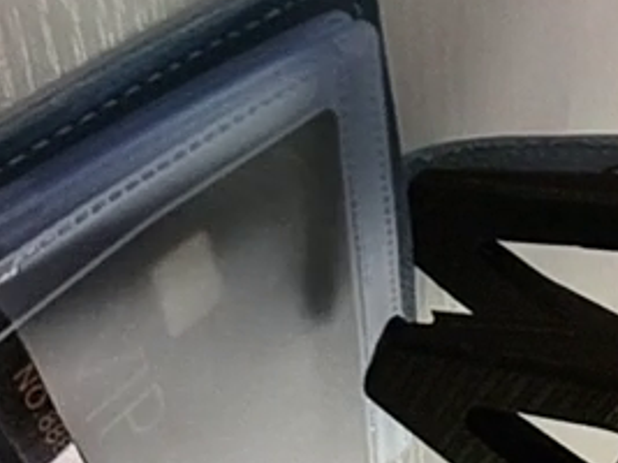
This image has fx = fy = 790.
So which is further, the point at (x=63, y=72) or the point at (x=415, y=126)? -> the point at (x=415, y=126)
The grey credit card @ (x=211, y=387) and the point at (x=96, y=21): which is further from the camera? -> the grey credit card @ (x=211, y=387)
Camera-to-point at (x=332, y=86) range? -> approx. 100 mm
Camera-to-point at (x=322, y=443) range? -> approx. 130 mm
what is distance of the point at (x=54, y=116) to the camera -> approx. 80 mm
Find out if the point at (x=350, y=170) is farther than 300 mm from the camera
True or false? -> false
